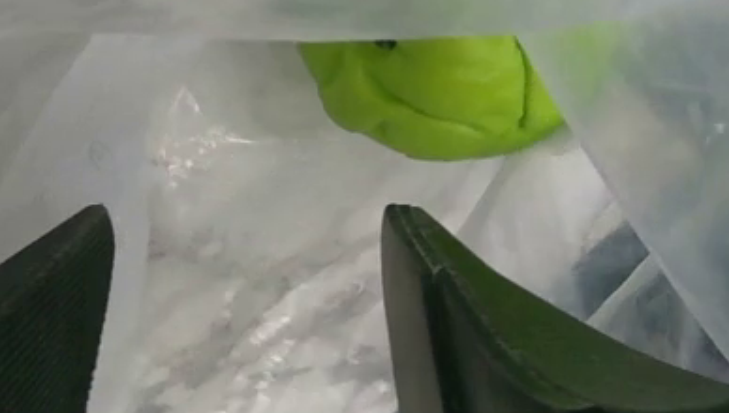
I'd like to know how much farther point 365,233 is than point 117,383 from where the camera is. 4.0 cm more distance.
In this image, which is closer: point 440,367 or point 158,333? Point 440,367 is closer to the camera.
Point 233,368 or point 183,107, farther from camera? Probably point 233,368.
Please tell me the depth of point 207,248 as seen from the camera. I'd say 20.9 cm.
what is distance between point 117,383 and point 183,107 Approximately 7.5 cm.
